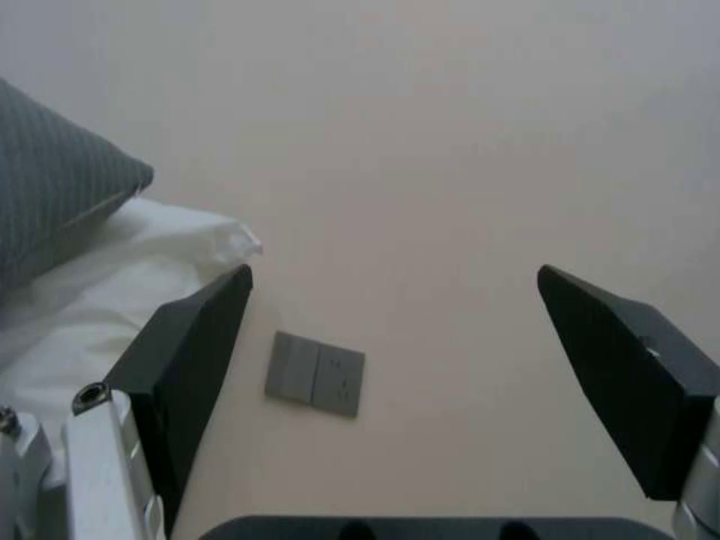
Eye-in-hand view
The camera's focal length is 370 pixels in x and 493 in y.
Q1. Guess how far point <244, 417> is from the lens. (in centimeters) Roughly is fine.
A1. 64 centimeters

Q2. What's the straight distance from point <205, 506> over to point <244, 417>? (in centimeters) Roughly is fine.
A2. 12 centimeters

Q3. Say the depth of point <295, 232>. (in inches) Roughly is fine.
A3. 29 inches

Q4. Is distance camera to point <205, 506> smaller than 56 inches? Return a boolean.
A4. true

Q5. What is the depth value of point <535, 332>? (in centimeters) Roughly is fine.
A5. 70 centimeters

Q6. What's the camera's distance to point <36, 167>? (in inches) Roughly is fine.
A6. 16 inches

